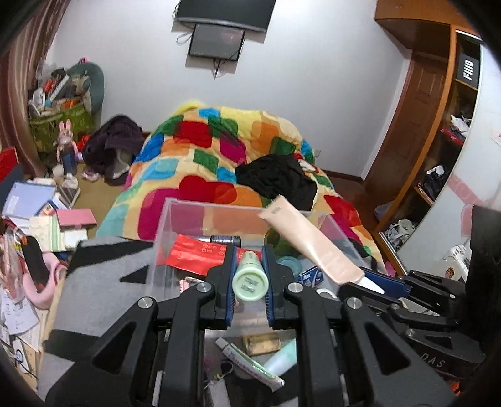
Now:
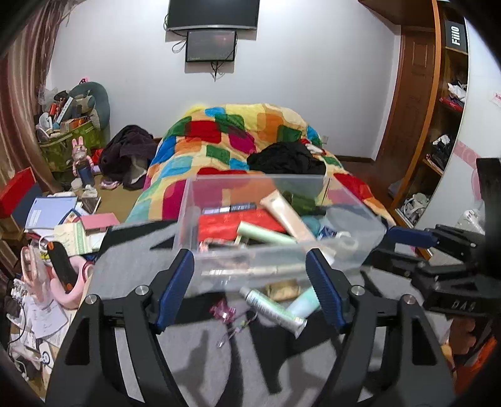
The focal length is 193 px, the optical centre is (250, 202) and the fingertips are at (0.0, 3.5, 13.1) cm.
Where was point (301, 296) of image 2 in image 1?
[280, 351]
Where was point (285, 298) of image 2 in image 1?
[264, 352]
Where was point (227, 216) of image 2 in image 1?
[206, 245]
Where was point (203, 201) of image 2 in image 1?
[182, 228]
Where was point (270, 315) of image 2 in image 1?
[246, 370]
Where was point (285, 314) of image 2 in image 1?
[263, 371]
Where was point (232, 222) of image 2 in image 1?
[211, 253]
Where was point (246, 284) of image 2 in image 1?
[223, 333]
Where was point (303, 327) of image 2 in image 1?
[281, 385]
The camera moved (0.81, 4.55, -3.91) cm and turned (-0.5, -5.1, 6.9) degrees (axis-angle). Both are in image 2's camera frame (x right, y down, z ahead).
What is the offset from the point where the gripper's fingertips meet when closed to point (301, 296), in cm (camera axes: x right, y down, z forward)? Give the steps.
Match in image 1: (280, 351)
Lens distortion: too large to triangulate
Depth ≈ 19.4 cm
Right of the camera ≈ 5.7 cm
Down from the camera ≈ 10.7 cm
Offset = (right, down, depth) − fingertips = (5.7, 10.7, 19.4) − (0.0, 3.5, 13.1) = (5.7, 7.2, 6.3) cm
Would closing now pinch that exact spot? no
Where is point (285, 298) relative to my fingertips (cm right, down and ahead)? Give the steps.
Match in image 1: (264, 352)
Lens distortion: too large to triangulate
Depth ≈ 19.5 cm
Right of the camera ≈ 3.8 cm
Down from the camera ≈ 10.9 cm
Offset = (right, down, depth) − fingertips = (3.8, 10.9, 19.5) − (0.0, 3.5, 13.1) = (3.8, 7.4, 6.4) cm
Would closing now pinch that exact spot? no
